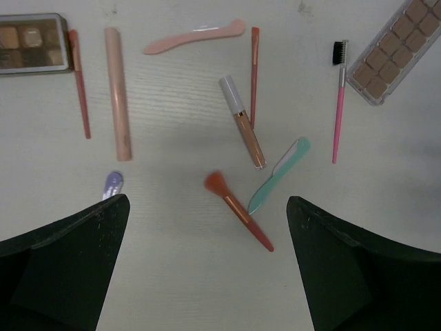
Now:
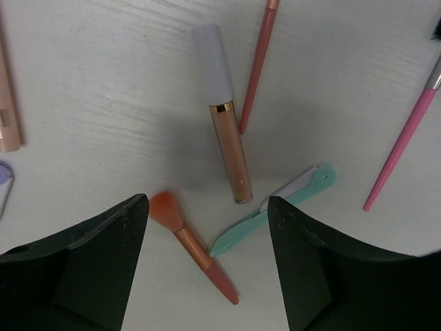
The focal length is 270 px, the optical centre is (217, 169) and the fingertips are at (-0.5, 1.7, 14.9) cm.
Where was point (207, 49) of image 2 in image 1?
[227, 88]
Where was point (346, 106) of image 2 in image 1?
[303, 103]
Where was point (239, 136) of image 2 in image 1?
[252, 129]
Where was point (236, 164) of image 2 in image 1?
[253, 144]
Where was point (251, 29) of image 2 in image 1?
[246, 75]
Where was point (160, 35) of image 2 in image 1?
[203, 86]
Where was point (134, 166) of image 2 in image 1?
[195, 160]
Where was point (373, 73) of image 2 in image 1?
[311, 85]
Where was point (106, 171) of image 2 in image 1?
[179, 167]
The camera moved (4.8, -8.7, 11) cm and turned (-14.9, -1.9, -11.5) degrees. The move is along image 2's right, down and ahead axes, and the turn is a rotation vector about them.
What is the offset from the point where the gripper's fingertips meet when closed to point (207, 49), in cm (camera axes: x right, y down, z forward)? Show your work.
Match in image 1: (227, 88)
Lens distortion: small
Corrected for the turn = (227, 88) rotated by (14.9, 1.9, 11.5) degrees = (263, 8)
Disparity in x = 263 - 207 = 56 px
Pixels from centre = 263 - 217 = 46 px
Depth = (focal length * move right - pixels from centre * move ahead) / disparity = (270 * 4.8 - 46 * 11) / 56 = (1296 - 506) / 56 = 790 / 56 = 14.1 cm
Right of the camera = (x - centre x) * depth / focal length = (207 - 217) * 14.1 / 270 = -0.5 cm
Down from the camera = (y - centre y) * depth / focal length = (49 - 169) * 14.1 / 270 = -6.3 cm
From the fingertips = (right, down, depth) - fingertips = (-0.5, -6.3, 14.1) - (-0.5, 1.7, 14.9) = (0.0, -8.0, -0.8) cm
Between the fingers? no
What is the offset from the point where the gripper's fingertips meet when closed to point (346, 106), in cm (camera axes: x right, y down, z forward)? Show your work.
Match in image 1: (303, 103)
Lens distortion: small
Corrected for the turn = (303, 103) rotated by (14.9, 1.9, 11.5) degrees = (342, 43)
Disparity in y = 43 - 106 = -63 px
Pixels from centre = 43 - 169 = -126 px
Depth = (focal length * move down - pixels from centre * move ahead) / disparity = (270 * (-8.7) - (-126) * 11) / (-63) = (-2349 - (-1386)) / (-63) = -963 / (-63) = 15.3 cm
Right of the camera = (x - centre x) * depth / focal length = (346 - 217) * 15.3 / 270 = 7.3 cm
Down from the camera = (y - centre y) * depth / focal length = (106 - 169) * 15.3 / 270 = -3.6 cm
From the fingertips = (right, down, depth) - fingertips = (7.3, -3.6, 15.3) - (-0.5, 1.7, 14.9) = (7.8, -5.3, 0.4) cm
Between the fingers? no
